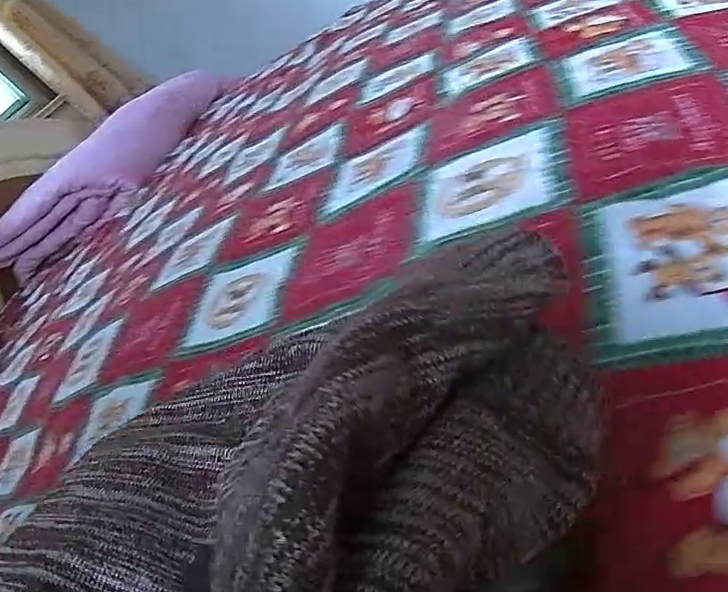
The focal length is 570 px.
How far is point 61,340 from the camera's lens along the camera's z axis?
62.8 centimetres

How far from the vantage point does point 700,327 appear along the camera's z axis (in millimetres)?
163

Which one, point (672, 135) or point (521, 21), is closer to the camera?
point (672, 135)

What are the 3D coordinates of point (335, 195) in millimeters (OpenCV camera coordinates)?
(-20, -77, 429)

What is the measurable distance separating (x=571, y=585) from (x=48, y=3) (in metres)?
2.00

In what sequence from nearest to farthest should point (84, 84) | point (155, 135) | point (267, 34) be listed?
point (155, 135) → point (84, 84) → point (267, 34)

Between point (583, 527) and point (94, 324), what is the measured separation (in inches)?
21.99

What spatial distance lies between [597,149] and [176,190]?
665 millimetres

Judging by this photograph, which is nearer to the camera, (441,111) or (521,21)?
(441,111)

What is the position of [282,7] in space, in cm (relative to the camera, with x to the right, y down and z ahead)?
(-24.3, -104.4, 184.3)

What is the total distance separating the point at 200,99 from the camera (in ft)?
4.13

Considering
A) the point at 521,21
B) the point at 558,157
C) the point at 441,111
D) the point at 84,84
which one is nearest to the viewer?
the point at 558,157

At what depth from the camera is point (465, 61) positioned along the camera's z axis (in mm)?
477

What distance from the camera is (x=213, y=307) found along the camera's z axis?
16.32 inches

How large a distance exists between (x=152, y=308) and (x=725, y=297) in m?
0.43

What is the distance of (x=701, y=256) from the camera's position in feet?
0.60

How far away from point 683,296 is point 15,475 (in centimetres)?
55.2

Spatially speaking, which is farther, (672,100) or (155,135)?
(155,135)

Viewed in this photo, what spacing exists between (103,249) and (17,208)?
0.45 metres

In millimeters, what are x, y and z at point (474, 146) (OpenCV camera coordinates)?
(69, -94, 341)

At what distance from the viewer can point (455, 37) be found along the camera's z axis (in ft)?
1.81

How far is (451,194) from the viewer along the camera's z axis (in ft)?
1.03

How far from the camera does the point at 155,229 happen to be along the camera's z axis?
701mm
